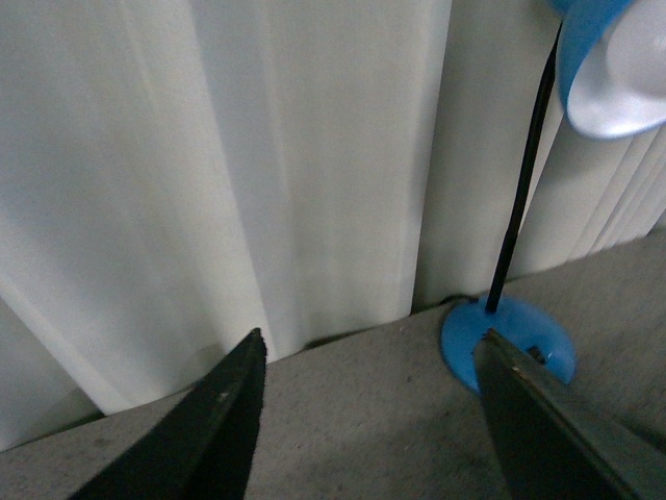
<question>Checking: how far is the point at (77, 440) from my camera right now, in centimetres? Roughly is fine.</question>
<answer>Roughly 40 cm</answer>
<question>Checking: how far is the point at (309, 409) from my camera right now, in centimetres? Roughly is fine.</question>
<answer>Roughly 42 cm</answer>
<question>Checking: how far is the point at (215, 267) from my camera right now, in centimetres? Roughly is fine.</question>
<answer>Roughly 35 cm</answer>
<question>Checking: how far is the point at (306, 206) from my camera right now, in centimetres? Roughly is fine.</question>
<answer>Roughly 37 cm</answer>
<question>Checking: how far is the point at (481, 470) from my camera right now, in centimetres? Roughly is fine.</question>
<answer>Roughly 36 cm</answer>
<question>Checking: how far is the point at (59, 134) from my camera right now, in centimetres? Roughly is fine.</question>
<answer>Roughly 25 cm</answer>
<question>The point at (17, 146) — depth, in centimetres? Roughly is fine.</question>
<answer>Roughly 25 cm</answer>
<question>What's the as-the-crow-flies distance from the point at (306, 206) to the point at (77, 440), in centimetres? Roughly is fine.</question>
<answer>Roughly 32 cm</answer>
